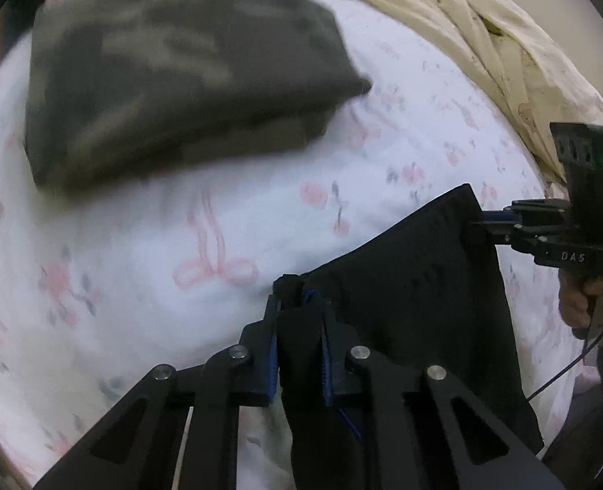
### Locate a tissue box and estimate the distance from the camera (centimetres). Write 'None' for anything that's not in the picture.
None

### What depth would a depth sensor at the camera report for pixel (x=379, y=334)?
Approximately 14.9 cm

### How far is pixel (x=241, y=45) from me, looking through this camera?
Approximately 12.3 cm

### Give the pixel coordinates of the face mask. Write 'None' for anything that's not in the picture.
None

